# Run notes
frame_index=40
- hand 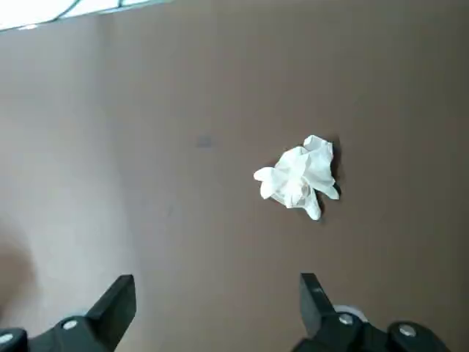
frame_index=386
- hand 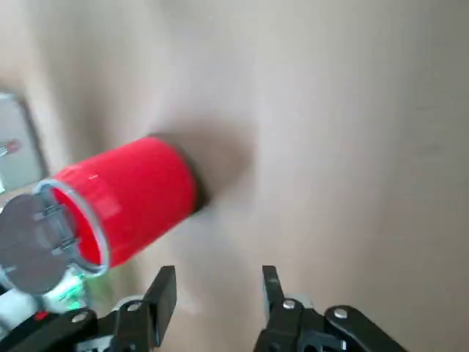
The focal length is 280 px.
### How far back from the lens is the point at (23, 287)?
The camera is 371 millimetres from the point at (23, 287).

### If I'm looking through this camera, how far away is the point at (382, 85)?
It's 330 millimetres away.

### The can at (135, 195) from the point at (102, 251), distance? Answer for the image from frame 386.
Best guess: 91 millimetres.

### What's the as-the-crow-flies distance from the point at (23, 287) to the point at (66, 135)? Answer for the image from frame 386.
roughly 456 millimetres

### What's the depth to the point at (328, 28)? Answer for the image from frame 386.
About 336 millimetres from the camera.

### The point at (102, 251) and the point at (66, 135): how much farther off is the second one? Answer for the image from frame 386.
323 millimetres.

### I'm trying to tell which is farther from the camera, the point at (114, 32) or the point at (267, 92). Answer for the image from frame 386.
The point at (114, 32), by depth.

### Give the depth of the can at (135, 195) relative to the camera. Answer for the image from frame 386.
Approximately 430 millimetres.

